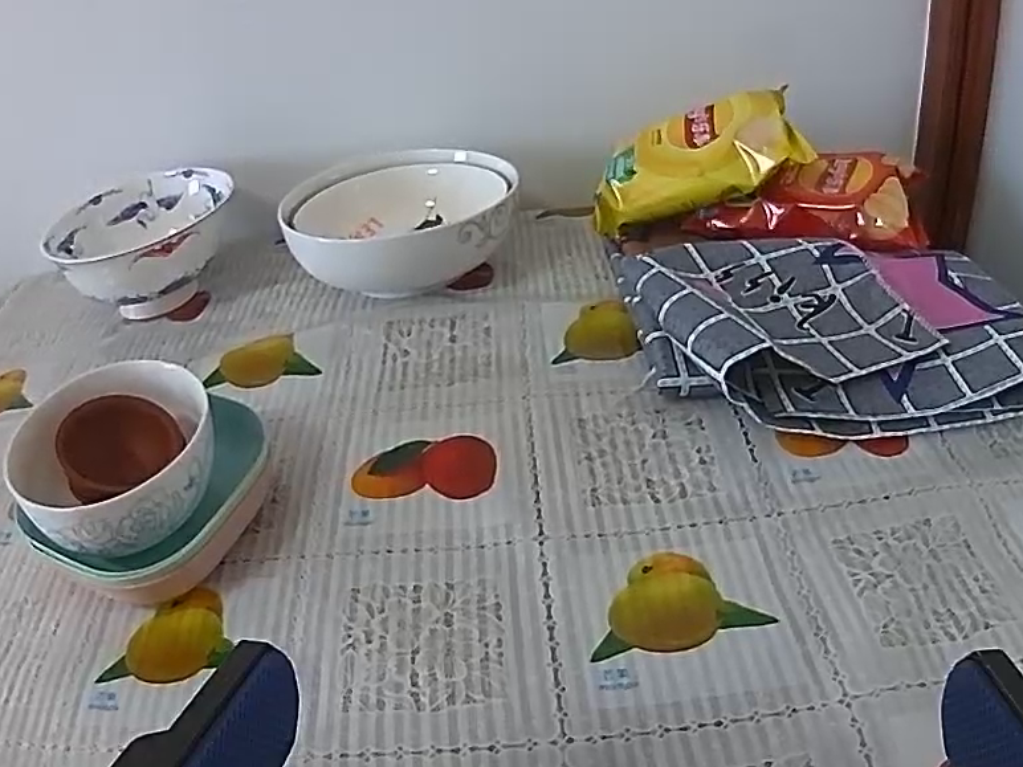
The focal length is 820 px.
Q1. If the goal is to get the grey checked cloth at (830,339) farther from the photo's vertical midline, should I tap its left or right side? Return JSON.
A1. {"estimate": "left"}

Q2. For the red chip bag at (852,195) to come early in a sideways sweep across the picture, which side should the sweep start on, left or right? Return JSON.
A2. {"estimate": "right"}

